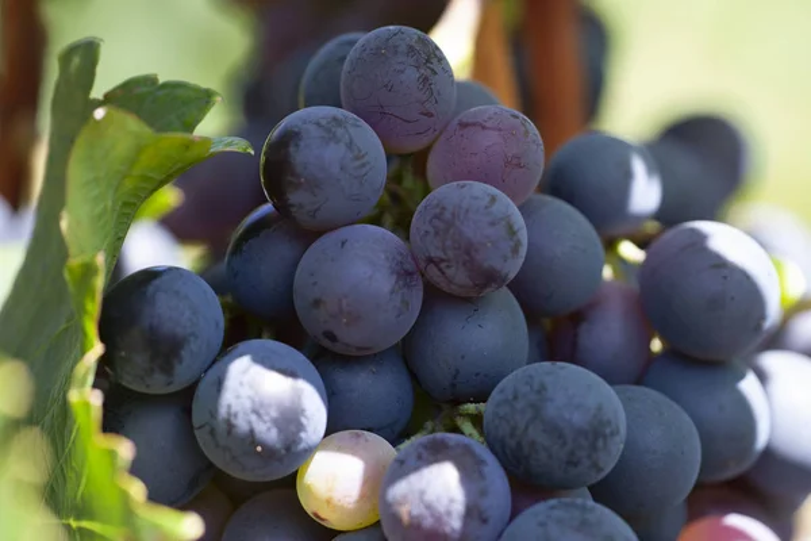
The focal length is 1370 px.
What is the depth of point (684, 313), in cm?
15.7
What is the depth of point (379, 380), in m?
0.14
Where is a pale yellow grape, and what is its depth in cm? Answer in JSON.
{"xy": [345, 479], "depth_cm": 13.7}
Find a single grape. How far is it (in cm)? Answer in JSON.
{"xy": [260, 410], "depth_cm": 13.5}
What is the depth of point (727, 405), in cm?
15.7
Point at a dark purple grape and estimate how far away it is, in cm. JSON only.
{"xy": [708, 290], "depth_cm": 15.6}
